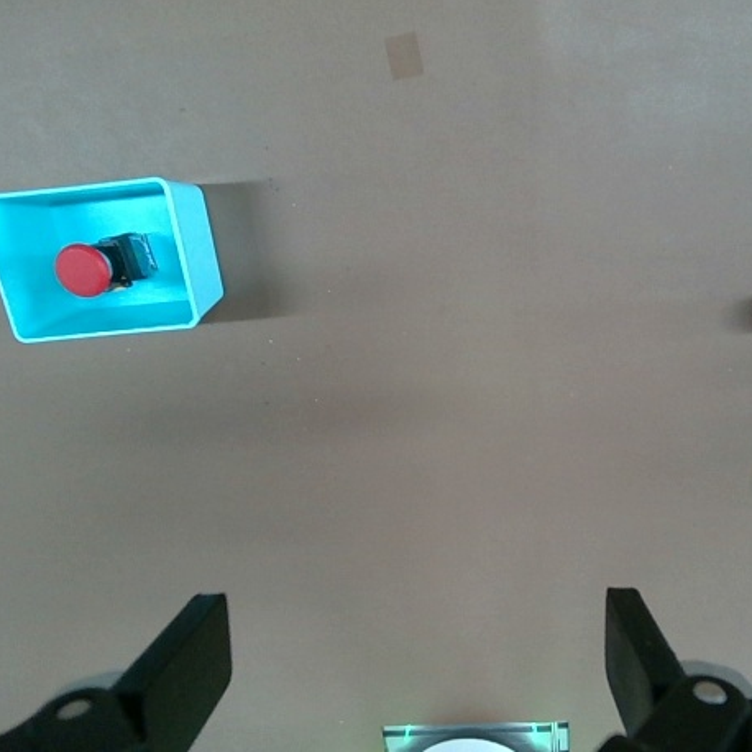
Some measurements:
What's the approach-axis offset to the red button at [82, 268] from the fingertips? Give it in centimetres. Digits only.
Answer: 29.4
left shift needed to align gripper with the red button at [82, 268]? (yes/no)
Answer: Yes
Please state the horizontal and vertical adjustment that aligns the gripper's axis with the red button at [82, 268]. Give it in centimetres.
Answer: 25.9 left; 10.6 up
